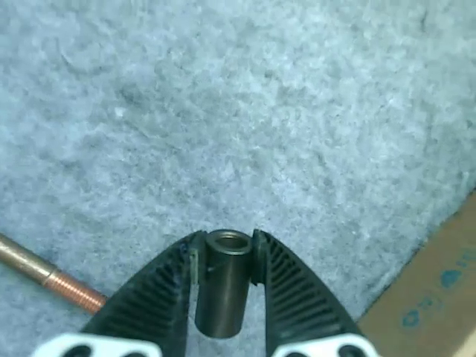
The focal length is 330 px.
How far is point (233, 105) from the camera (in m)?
0.14
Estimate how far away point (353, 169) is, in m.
0.15
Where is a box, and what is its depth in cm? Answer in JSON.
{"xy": [439, 298], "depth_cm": 13.0}
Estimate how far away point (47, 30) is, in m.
0.14
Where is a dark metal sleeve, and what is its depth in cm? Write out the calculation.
Pixel: (224, 285)
Opposite edges: (218, 338), (230, 231)
Apparent span = √((230 − 218)² + (338 − 231)²) = 108 px
True span ≈ 3.7 cm
Depth = focal length × true span ÷ apparent span = 330 × 3.7 ÷ 108 = 11.3 cm
